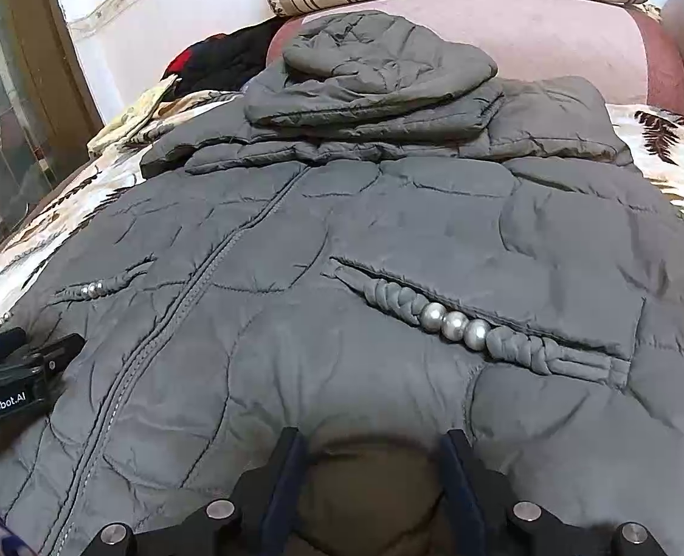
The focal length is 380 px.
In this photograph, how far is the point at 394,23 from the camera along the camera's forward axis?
0.352 meters

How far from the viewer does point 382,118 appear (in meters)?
0.278

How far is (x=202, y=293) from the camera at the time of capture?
7.13 inches

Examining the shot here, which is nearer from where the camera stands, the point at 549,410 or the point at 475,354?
the point at 549,410

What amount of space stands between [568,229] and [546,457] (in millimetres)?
121

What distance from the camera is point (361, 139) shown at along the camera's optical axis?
29.0cm

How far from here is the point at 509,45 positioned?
0.485m

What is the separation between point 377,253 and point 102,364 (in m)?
0.146

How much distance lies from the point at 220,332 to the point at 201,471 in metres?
0.064

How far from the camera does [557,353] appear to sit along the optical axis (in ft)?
0.362

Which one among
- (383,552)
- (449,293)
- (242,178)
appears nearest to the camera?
(383,552)

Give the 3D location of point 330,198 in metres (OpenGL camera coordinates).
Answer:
(-0.008, 0.052, -0.239)

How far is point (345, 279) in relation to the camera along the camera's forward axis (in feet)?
0.547

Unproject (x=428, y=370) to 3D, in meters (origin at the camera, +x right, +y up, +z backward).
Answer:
(0.029, -0.031, -0.121)

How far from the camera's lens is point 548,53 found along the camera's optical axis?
0.464 metres

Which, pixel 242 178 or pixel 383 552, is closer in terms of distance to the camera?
pixel 383 552

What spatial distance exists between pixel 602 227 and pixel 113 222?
0.389 meters
